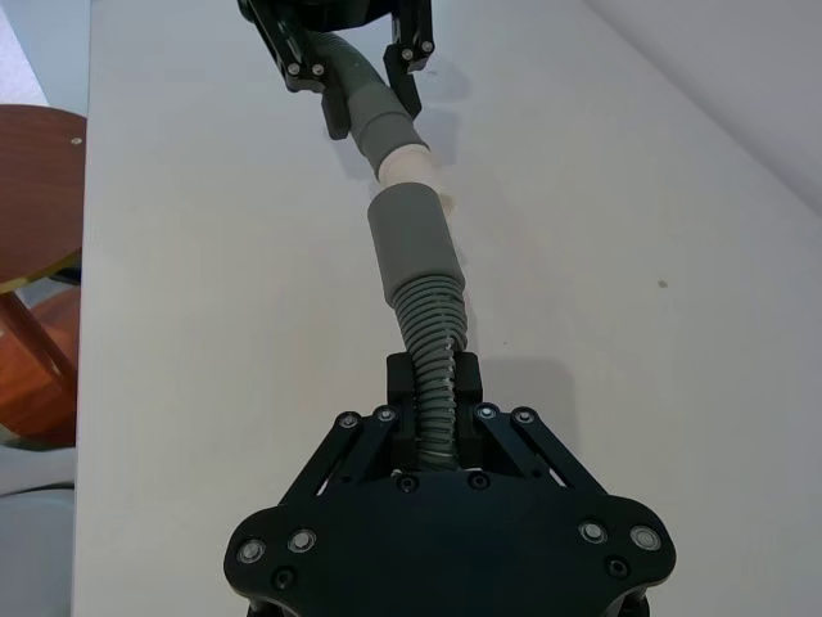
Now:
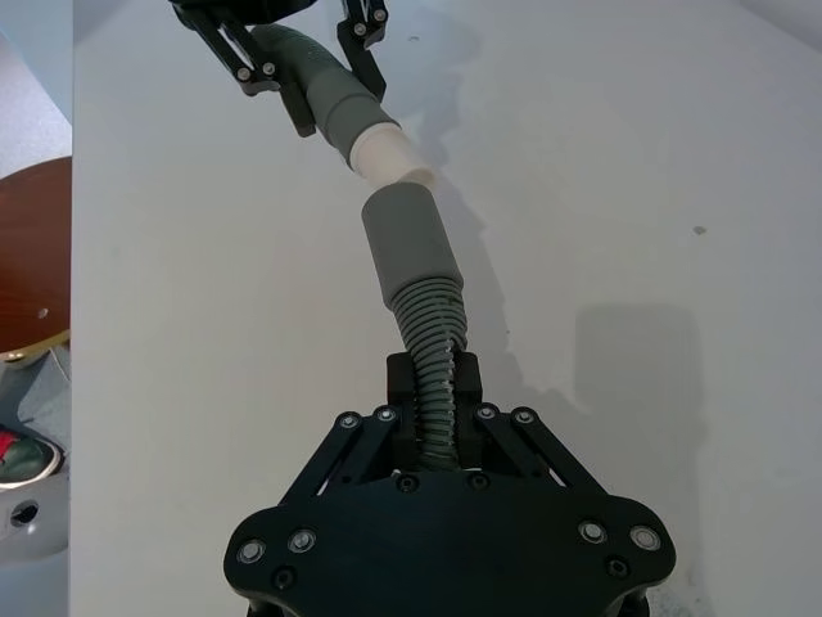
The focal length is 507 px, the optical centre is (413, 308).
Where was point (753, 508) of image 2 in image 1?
[715, 515]
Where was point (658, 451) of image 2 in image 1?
[643, 462]
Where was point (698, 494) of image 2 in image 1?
[673, 499]
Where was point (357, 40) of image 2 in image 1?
moved
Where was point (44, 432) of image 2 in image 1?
out of view
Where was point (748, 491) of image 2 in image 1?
[711, 502]
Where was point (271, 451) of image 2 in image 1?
[301, 419]
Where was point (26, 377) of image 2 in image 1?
out of view
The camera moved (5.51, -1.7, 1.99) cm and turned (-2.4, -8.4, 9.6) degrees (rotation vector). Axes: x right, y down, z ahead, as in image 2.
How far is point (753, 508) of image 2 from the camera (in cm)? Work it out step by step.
Match in image 1: (715, 515)
Lens distortion: small
With the camera's turn undone = (715, 515) rotated by (2.4, 8.4, -9.6) degrees = (853, 448)
Shift in x = 853 − 753 = 100 px
Pixels from centre = 853 − 413 = 440 px
Depth = (focal length × move right − pixels from centre × move ahead) ÷ shift = (507 × 5.51 − 440 × 1.99) ÷ 100 = (2793.57 − 875.6) ÷ 100 = 1917.97 ÷ 100 = 19.2 cm
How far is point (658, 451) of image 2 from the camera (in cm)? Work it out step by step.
Match in image 1: (643, 462)
Lens distortion: small
With the camera's turn undone = (643, 462) rotated by (2.4, 8.4, -9.6) degrees = (760, 402)
Shift in x = 760 − 658 = 102 px
Pixels from centre = 760 − 413 = 347 px
Depth = (focal length × move right − pixels from centre × move ahead) ÷ shift = (507 × 5.51 − 347 × 1.99) ÷ 102 = (2793.57 − 690.53) ÷ 102 = 2103.04 ÷ 102 = 20.6 cm
